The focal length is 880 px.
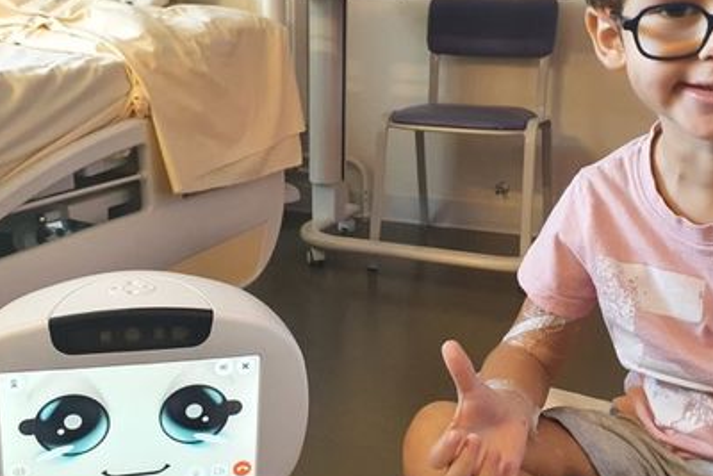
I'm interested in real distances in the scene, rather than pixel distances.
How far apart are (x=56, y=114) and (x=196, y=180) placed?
0.27m

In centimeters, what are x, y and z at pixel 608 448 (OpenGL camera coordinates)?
(20, -17, -70)

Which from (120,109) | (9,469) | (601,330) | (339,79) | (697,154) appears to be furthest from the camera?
(339,79)

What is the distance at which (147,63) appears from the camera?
4.05 ft

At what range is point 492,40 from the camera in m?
2.17

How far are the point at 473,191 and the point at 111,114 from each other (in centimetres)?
143

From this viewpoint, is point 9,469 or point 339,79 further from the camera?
point 339,79

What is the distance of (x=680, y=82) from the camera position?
1.93 feet

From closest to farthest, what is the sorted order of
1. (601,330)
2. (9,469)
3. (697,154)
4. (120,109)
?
(9,469)
(697,154)
(120,109)
(601,330)

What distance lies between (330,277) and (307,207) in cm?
66

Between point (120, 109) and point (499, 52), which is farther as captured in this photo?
point (499, 52)

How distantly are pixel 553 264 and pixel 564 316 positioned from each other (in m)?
0.05

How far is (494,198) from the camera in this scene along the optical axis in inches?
95.8

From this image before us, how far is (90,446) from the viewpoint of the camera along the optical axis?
56 centimetres

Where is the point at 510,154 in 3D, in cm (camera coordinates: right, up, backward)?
(42, 23, -239)

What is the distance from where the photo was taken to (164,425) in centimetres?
57

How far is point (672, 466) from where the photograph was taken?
0.69 meters

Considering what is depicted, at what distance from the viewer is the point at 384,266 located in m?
2.06

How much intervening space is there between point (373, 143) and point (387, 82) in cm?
18

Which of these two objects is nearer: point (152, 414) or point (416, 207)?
point (152, 414)

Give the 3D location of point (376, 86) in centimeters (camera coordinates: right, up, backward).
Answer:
(6, 43, -251)

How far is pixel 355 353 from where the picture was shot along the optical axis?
1.53 m

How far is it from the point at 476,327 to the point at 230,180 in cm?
56
